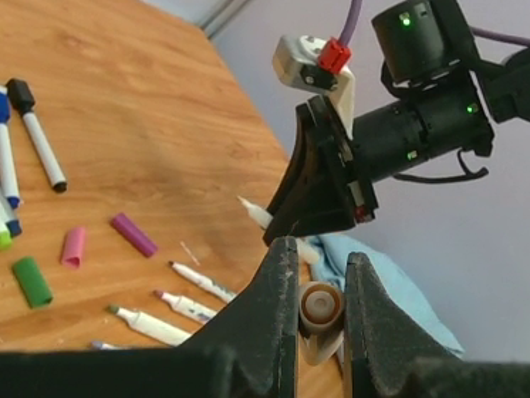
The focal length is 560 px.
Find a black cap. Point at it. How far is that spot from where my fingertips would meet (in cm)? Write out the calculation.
Where the fingertips would meet: at (324, 259), depth ≈ 14.9 cm
Black cap: at (20, 93), depth ≈ 42.4 cm
Forward = object depth - fingertip depth = 42.4 - 14.9 = 27.5 cm
Right of the fingertips ≈ -23.6 cm
Down from the fingertips ≈ -9.3 cm
Distance = sqrt(forward^2 + right^2 + down^2) = sqrt(27.5^2 + (-23.6)^2 + (-9.3)^2) = 37.4 cm
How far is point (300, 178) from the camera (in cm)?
45.7
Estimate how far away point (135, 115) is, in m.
0.57
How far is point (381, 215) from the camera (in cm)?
88.9
